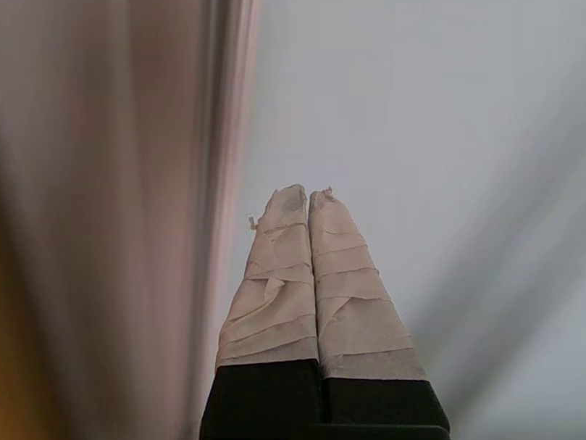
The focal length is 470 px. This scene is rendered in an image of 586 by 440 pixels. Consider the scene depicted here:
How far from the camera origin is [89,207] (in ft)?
1.182

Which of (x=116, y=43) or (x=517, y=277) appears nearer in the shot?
(x=116, y=43)

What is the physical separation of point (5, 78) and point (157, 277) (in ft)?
0.687

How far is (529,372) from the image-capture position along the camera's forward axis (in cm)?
63.5

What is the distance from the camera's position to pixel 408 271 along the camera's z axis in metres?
0.501

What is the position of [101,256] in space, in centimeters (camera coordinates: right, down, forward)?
(-16.5, 3.2, 39.5)

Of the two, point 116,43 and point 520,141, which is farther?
point 520,141

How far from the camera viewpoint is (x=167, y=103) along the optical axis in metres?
0.323

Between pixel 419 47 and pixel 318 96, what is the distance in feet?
0.264

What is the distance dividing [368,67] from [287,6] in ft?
0.246

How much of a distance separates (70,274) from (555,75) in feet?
1.401

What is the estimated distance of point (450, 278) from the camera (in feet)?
1.674

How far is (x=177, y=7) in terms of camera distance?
282 millimetres

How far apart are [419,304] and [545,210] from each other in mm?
160

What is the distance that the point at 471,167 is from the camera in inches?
16.59

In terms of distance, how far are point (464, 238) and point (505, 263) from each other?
63 millimetres

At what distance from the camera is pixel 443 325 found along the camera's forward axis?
1.840 ft

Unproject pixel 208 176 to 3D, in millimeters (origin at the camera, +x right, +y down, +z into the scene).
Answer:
(-68, -35, 376)

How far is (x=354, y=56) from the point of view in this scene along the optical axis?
35.3 centimetres

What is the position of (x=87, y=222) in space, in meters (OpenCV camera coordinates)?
(-0.166, 0.002, 0.368)
